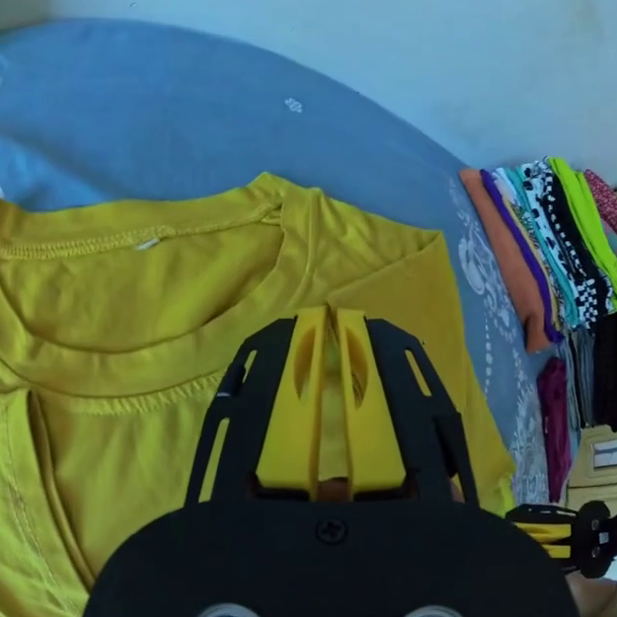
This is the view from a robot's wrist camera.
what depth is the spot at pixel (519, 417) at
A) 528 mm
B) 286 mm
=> A
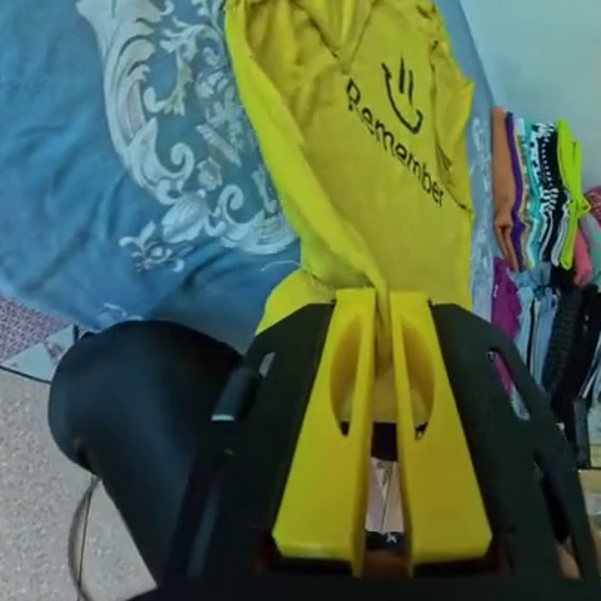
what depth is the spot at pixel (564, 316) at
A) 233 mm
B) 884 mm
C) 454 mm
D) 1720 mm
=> D
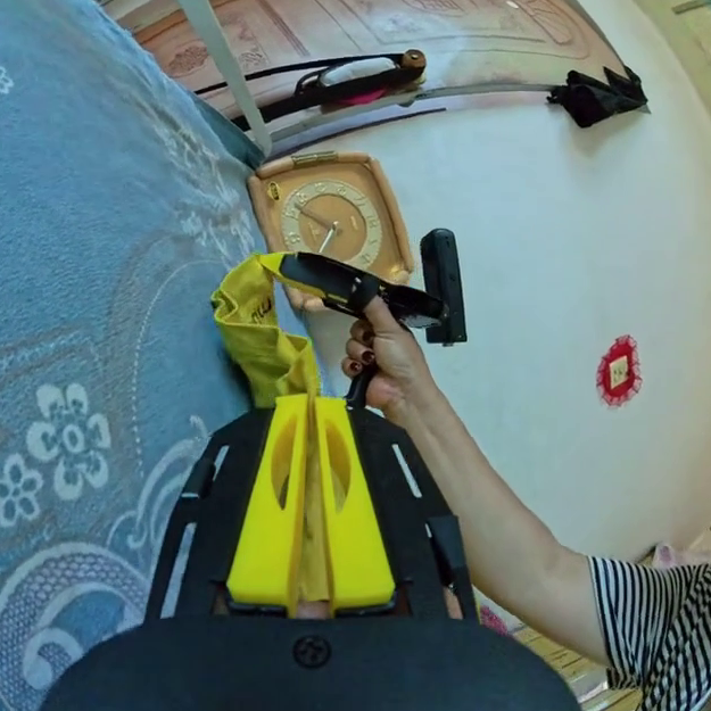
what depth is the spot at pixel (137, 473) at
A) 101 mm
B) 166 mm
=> B
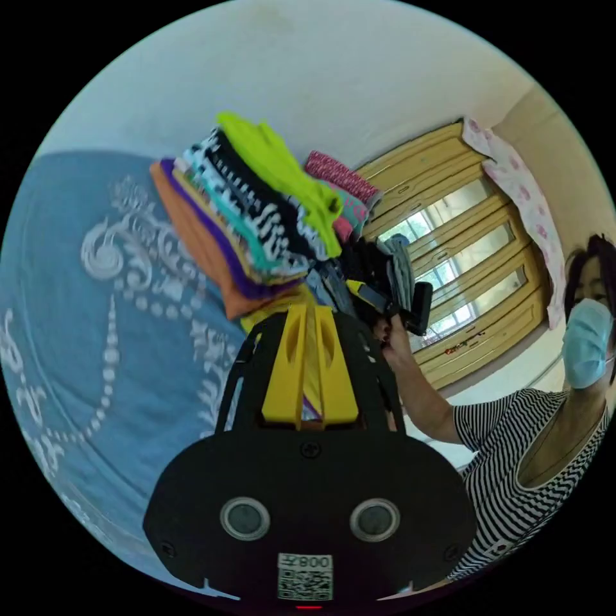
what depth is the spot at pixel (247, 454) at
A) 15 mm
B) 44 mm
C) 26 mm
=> B
